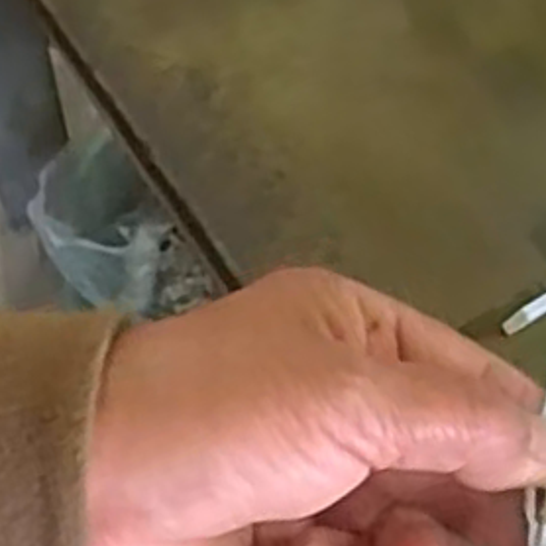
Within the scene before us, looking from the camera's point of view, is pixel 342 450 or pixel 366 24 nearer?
pixel 342 450

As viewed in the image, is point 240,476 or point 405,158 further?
point 405,158

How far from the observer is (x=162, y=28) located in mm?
419

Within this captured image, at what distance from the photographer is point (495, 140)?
1.351ft

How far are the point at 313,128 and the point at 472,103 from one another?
57 millimetres

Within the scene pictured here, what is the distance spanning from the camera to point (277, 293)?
0.880 ft

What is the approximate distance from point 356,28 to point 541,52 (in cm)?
6.6

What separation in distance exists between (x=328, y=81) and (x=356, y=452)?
7.83 inches

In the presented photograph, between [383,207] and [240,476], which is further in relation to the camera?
[383,207]

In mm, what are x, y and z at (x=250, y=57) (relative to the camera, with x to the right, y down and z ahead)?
(-8, -73, 414)

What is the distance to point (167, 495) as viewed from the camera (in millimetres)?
235

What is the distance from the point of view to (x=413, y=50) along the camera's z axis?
426 millimetres

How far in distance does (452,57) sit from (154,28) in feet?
0.34

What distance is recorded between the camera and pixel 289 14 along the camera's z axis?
16.64 inches

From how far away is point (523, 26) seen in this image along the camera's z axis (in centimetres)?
43.4

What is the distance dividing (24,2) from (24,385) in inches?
27.42

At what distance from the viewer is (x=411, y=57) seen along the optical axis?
42.4cm

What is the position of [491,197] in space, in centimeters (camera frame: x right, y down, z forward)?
(7.2, -2.5, 40.1)

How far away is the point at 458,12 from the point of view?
17.11 inches

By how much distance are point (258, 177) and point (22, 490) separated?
0.20 meters

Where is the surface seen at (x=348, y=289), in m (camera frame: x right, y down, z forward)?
(0.017, 0.004, 0.276)
